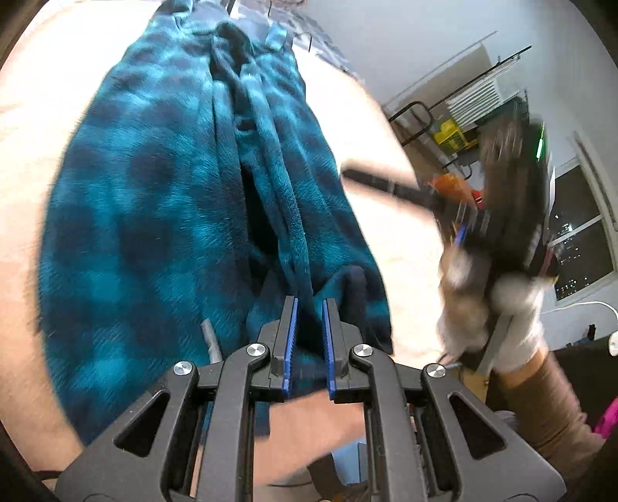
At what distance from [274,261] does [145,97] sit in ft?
0.62

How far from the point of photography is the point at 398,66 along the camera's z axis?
1584 millimetres

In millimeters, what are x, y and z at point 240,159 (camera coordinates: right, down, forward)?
(-56, -71, 181)

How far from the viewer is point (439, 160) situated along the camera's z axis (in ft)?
8.95

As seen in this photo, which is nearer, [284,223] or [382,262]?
[284,223]

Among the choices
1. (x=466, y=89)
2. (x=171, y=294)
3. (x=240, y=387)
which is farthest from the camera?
(x=466, y=89)

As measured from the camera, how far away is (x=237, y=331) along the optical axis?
0.459 feet

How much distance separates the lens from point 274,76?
25.8cm

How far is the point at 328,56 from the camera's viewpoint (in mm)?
685

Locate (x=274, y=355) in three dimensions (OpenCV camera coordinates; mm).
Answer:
(-12, 38, 78)

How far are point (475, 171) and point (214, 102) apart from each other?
3658 mm

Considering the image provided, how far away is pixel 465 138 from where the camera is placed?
205.7 cm

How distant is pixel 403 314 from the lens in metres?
0.35

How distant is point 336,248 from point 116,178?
0.17 m

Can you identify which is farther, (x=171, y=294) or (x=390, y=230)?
(x=390, y=230)

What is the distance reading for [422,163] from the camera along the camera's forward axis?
6.745ft

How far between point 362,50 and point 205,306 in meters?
2.12

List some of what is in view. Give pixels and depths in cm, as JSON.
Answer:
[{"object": "tan table", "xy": [389, 239], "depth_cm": 39.4}, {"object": "blue plaid fleece garment", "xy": [162, 216], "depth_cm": 13.5}]
